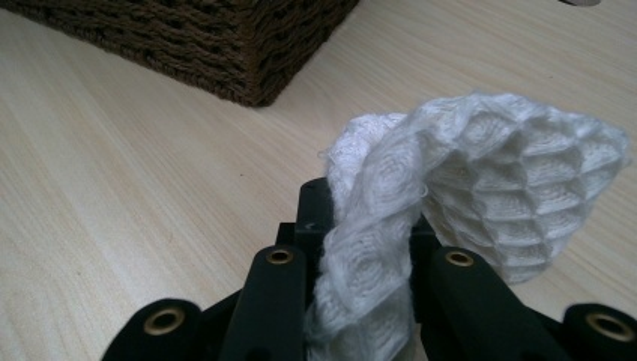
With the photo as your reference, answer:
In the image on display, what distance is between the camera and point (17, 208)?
16.2 centimetres

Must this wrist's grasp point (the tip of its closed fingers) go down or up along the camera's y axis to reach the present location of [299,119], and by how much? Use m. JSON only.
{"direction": "up", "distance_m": 0.044}

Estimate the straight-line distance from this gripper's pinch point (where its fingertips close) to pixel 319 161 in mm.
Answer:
73

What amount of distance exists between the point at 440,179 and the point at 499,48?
0.667 ft

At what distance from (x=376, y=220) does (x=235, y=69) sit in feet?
0.495

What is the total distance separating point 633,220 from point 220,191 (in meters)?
0.216

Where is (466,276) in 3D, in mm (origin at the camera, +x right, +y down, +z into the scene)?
(30, 19, 65)

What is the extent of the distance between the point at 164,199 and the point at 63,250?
0.160ft

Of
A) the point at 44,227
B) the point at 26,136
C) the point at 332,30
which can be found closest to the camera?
the point at 44,227

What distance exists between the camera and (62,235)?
0.156m

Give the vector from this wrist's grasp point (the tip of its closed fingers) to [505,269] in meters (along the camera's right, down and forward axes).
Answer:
(0.062, 0.027, 0.010)

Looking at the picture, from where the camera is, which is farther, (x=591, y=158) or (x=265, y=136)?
(x=265, y=136)

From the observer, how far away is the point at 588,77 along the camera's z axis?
231 millimetres

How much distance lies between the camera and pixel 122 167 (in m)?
0.177

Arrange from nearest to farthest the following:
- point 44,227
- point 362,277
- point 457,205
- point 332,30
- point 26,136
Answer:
point 362,277 < point 457,205 < point 44,227 < point 26,136 < point 332,30

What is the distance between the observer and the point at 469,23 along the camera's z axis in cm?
26.3

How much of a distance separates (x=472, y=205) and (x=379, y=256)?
0.163 feet

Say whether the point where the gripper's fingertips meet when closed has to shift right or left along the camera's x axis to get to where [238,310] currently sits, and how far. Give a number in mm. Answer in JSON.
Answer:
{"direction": "left", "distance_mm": 23}

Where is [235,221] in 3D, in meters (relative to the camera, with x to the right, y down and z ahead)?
(-0.041, 0.021, 0.162)

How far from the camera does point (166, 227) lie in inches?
6.27

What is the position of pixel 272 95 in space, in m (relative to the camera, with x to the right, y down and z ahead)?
(-0.029, -0.053, 0.205)

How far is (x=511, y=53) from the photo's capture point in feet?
0.798

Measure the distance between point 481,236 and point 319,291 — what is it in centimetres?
7.1

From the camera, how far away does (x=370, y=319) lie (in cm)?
6.8

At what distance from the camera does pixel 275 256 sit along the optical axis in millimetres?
73

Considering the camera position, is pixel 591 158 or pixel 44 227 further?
pixel 44 227
